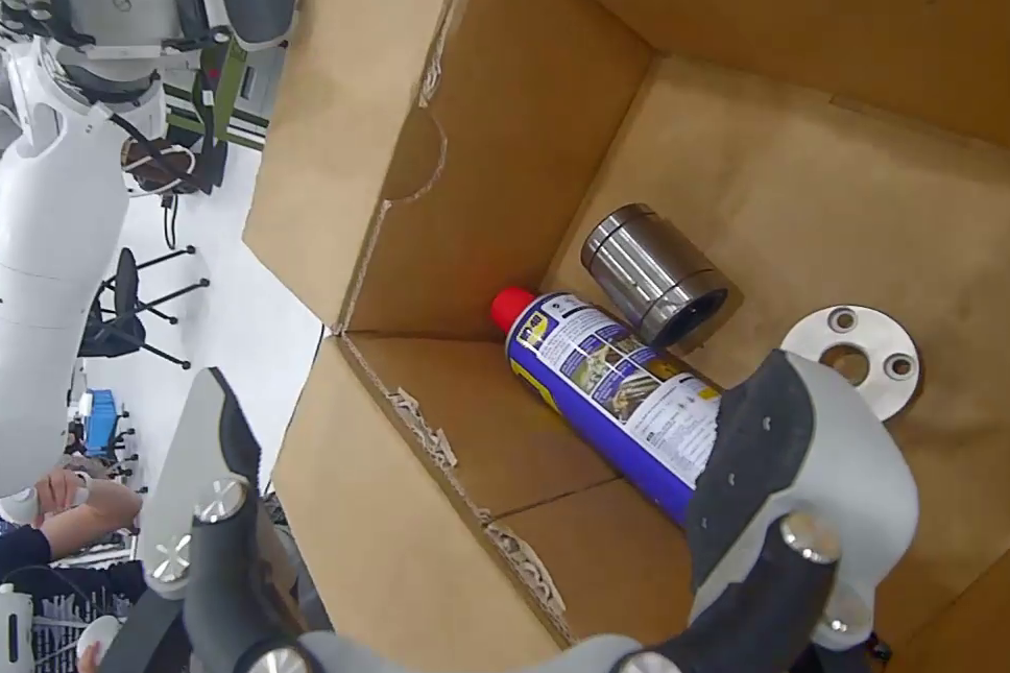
The real-world width of the metal cylinder is close to 5.2 centimeters.
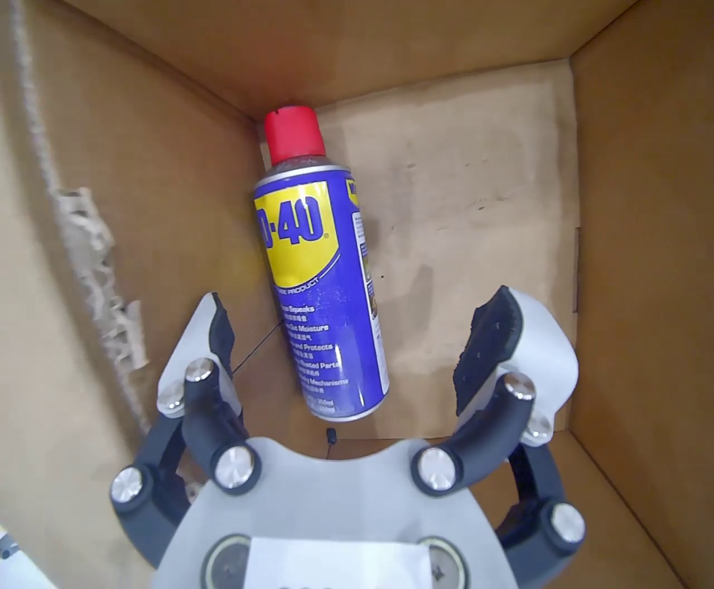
The real-world width of the spray can is close to 6.0 centimeters.
